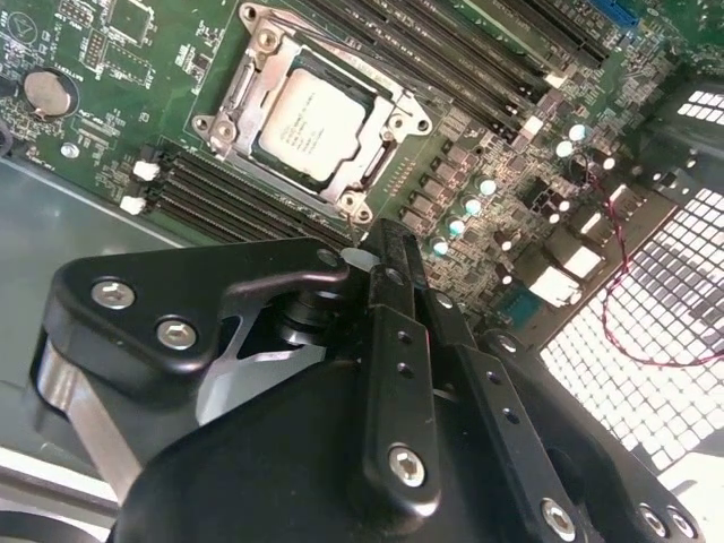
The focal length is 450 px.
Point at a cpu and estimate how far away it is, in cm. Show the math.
Location: (313, 128)
Opposite edges: (274, 105), (356, 150)
Size in pixels = sqrt((356 - 274)**2 + (150 - 105)**2) = 94 px
Physical size ~ 4.5 cm
Depth = focal length * physical size / size in pixels = 450 * 4.5 / 94 = 21.5 cm
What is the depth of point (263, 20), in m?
0.199
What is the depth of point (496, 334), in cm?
12.0
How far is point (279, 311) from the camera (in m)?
0.108
